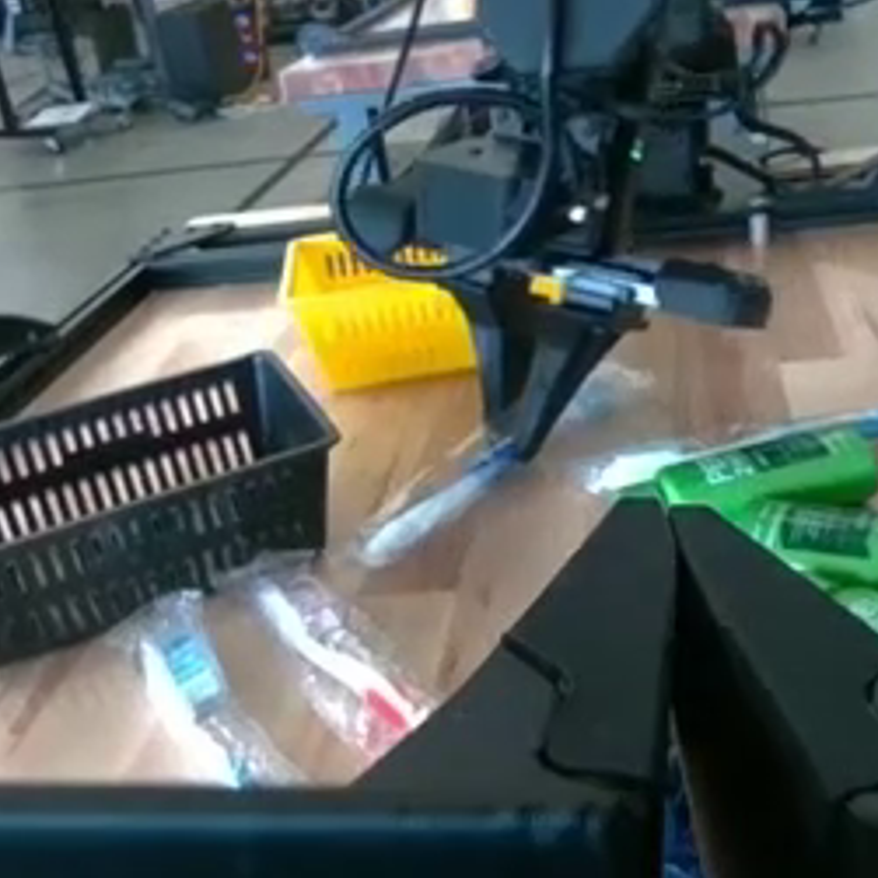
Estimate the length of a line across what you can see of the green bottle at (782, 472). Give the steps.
Real span ≈ 8.1 cm
Opposite edges: (658, 486), (877, 462)
Apparent span = √((877 − 658)² + (486 − 462)²) = 220 px
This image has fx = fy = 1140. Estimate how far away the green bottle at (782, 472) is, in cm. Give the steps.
Distance from the camera = focal length × real span / apparent span = 1140 × 8.1 / 220 = 42.0 cm
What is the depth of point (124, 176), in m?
4.548
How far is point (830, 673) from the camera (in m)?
0.071
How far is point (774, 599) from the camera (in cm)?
8.2
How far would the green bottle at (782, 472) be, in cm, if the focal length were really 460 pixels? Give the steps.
Distance from the camera = focal length × real span / apparent span = 460 × 8.1 / 220 = 16.9 cm
